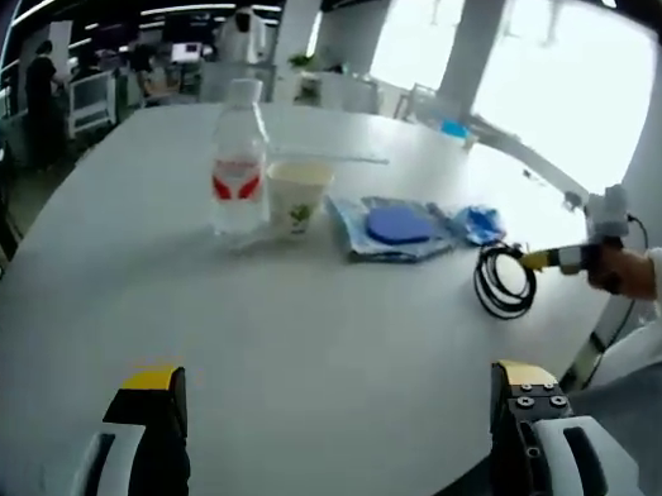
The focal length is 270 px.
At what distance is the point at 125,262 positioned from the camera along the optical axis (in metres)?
0.23

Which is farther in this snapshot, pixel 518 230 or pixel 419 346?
pixel 518 230

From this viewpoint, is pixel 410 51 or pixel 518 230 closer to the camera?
pixel 518 230

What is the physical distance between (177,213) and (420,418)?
358 mm

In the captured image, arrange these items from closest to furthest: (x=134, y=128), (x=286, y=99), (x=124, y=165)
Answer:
(x=124, y=165) → (x=134, y=128) → (x=286, y=99)

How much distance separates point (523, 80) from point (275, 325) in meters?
2.92

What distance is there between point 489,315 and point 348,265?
187mm

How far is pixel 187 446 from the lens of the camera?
4.97 inches

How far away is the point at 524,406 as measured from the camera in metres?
0.06

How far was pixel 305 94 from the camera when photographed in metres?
3.40

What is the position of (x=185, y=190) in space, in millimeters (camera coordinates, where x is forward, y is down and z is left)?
(357, -88, 219)

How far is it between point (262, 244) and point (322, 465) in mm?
232

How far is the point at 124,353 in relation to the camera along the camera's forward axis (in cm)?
16.1

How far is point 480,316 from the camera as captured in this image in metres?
0.28

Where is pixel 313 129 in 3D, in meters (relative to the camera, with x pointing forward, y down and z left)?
(0.715, -0.337, 0.050)

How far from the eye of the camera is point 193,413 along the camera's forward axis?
0.481 feet

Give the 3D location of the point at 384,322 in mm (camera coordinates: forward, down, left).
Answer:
(251, 71, -52)

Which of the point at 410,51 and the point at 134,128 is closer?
the point at 134,128

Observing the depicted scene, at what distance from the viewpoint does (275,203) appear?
277mm

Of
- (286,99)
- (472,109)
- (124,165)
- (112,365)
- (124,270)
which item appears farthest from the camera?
(286,99)

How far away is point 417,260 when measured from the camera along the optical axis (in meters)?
0.34

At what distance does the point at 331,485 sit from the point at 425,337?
0.544 feet

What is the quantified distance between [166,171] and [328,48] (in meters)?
5.96
